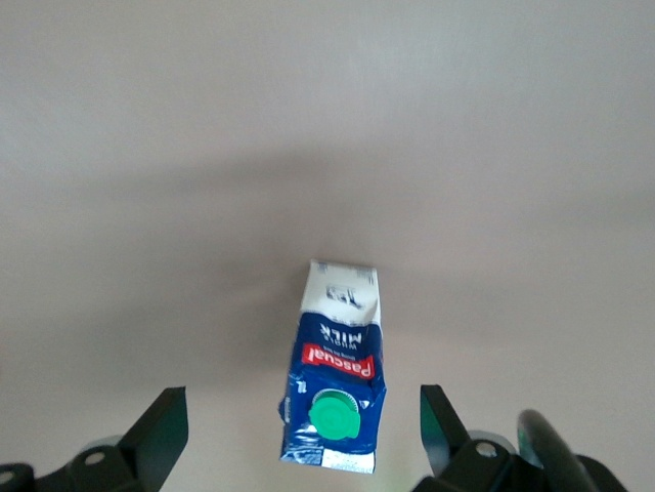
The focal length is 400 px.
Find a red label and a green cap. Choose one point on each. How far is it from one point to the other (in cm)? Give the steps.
Red label: pixel (314, 356), depth ≈ 31.3 cm
Green cap: pixel (335, 417), depth ≈ 28.1 cm
Difference in the image plane ≈ 3.9 cm
Depth difference = 31.3 - 28.1 = 3.2 cm
Total distance = √(difference in the image plane² + depth difference²) = √(3.9² + 3.2²) = 5.0 cm
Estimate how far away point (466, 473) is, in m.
0.095
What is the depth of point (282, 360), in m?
0.497
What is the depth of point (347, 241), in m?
0.442
